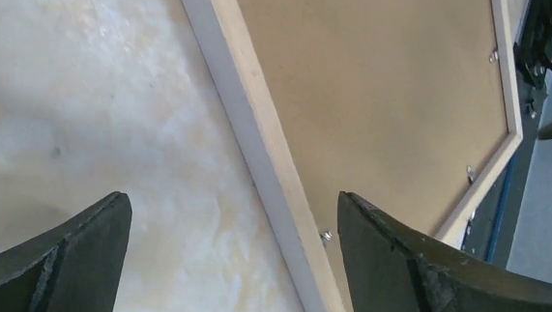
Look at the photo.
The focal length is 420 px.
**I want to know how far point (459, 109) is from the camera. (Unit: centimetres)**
About 39.8 centimetres from the camera.

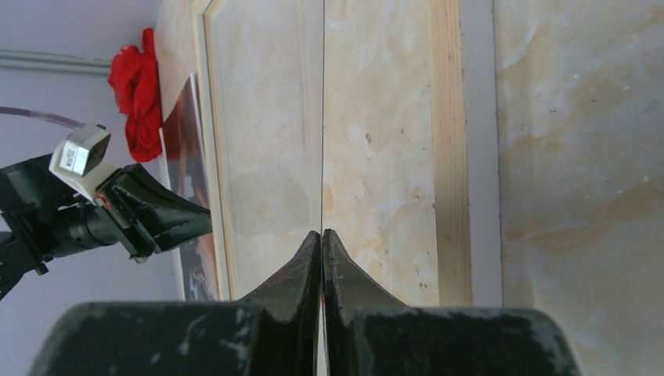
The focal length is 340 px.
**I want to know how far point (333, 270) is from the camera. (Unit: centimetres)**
About 9.7 centimetres from the camera.

